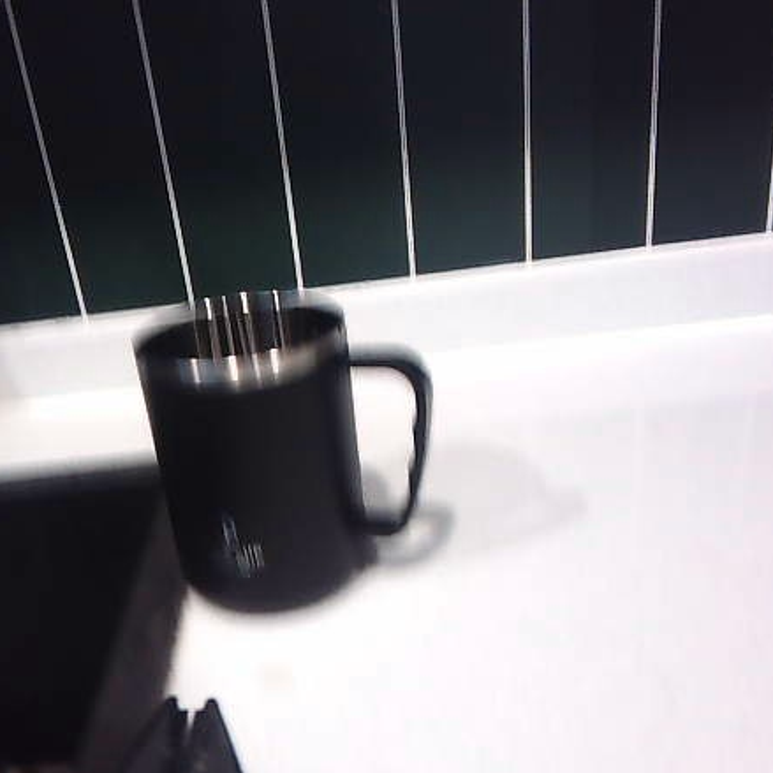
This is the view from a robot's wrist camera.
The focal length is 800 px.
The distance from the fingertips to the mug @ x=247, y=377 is 199 mm.
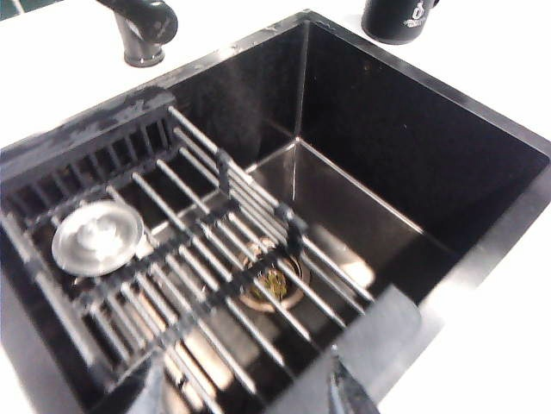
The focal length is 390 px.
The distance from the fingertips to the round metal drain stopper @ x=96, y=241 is 334 mm.
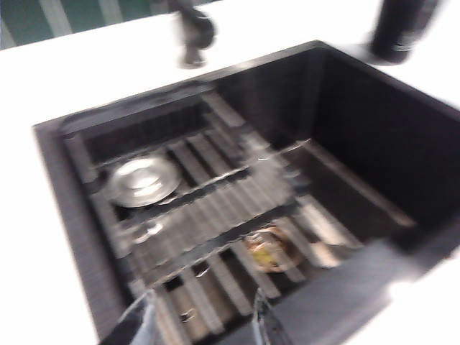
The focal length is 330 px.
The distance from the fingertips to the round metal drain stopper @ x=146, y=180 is 342 mm.
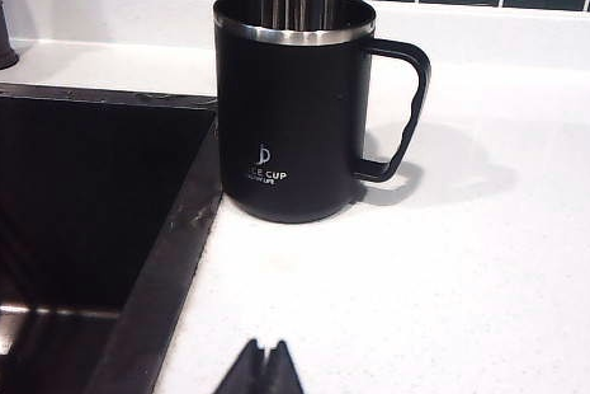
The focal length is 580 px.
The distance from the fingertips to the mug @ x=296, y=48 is 196 mm.
